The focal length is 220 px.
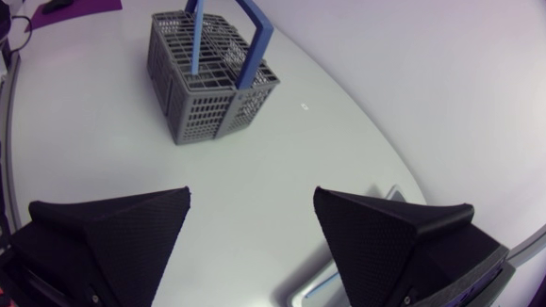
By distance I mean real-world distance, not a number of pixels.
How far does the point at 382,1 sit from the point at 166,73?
64.7 centimetres

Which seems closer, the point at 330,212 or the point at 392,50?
the point at 330,212

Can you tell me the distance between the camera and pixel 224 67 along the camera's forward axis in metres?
0.270

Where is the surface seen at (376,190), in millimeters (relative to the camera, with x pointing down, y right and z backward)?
(95, 257, -483)

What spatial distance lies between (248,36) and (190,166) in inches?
19.71

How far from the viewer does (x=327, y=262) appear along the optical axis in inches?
12.59

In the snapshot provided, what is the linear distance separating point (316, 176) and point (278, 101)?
0.630ft

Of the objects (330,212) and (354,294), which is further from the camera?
(330,212)

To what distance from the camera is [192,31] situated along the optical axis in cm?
28.2

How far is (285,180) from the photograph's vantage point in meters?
0.370

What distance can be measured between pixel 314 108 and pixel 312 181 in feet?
0.715

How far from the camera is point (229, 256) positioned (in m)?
0.258

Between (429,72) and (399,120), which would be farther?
(399,120)

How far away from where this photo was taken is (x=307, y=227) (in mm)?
340

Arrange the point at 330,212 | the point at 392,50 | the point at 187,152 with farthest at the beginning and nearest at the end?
1. the point at 392,50
2. the point at 187,152
3. the point at 330,212

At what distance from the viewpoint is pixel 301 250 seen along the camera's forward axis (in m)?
0.311

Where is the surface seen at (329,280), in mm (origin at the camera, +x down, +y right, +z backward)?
(208, 96, -299)

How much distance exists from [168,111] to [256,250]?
25.0cm

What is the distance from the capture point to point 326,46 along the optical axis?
0.679m

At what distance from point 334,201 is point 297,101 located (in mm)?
457

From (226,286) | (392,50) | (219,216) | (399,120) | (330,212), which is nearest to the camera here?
(330,212)

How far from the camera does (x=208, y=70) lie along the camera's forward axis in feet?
0.813

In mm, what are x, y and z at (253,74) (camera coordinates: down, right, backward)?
(-95, -23, -245)
